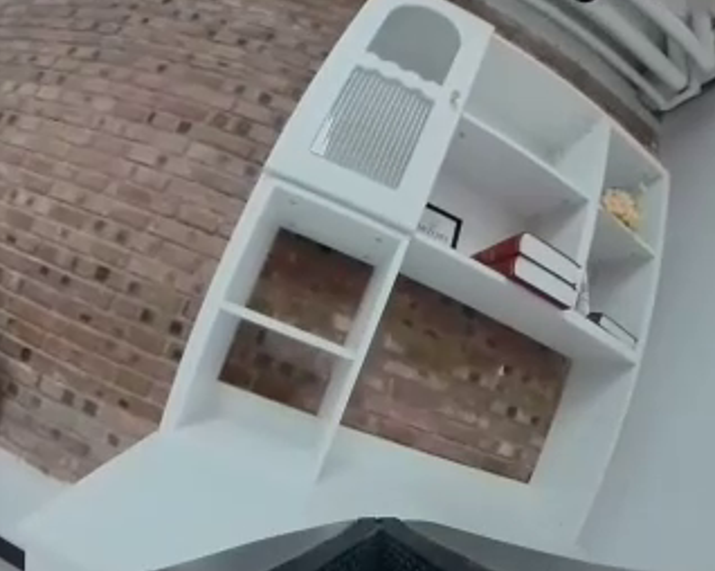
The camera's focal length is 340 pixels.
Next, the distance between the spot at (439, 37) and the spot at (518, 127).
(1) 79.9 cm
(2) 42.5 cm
(2)
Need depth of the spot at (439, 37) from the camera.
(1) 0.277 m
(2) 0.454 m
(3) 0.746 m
(3)
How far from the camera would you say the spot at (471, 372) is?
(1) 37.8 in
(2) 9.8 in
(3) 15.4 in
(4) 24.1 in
(1)
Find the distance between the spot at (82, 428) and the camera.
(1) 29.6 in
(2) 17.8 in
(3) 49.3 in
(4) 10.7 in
(1)
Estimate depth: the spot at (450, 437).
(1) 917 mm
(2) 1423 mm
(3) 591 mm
(1)
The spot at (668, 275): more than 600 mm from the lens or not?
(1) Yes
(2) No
(1)
